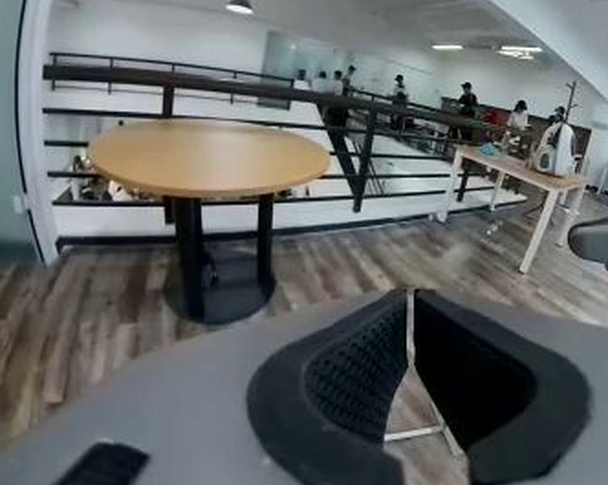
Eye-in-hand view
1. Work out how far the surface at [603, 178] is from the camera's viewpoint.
3.46 m
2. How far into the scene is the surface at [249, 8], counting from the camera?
4.54 m
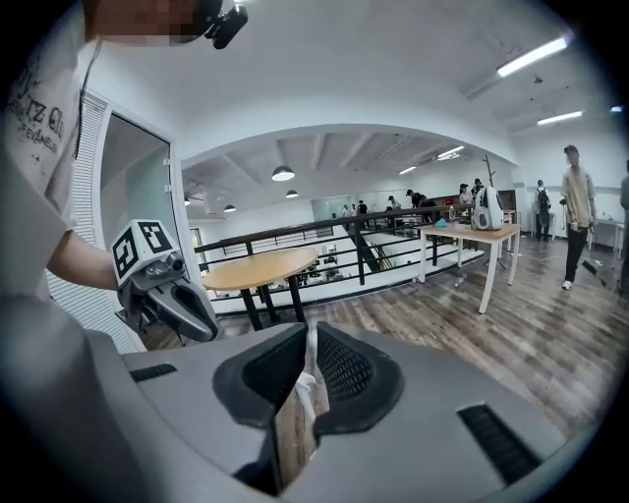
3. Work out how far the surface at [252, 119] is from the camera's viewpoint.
1.38 m
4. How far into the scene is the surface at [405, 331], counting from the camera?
1.07 m
